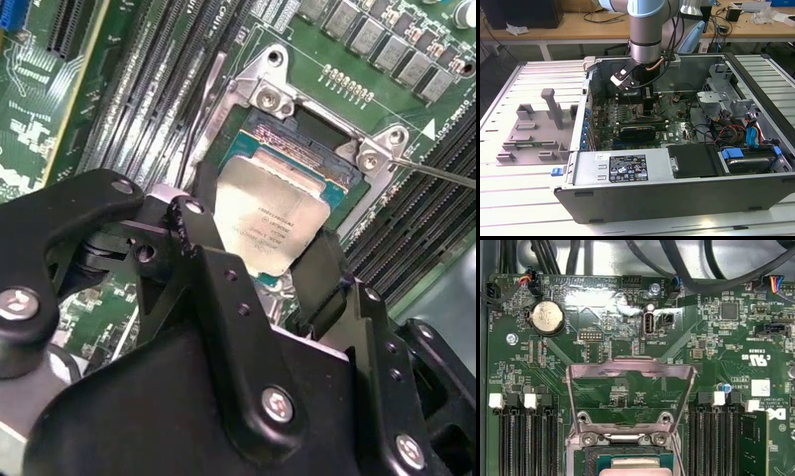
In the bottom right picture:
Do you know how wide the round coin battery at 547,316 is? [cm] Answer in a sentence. The width across the round coin battery at 547,316 works out to 2.4 cm.
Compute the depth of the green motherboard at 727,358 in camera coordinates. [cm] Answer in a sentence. From the look of it, the green motherboard at 727,358 is 18.1 cm from the camera.
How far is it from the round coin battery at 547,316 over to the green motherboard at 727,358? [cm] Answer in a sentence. The straight-line distance between the round coin battery at 547,316 and the green motherboard at 727,358 is 12.4 cm.
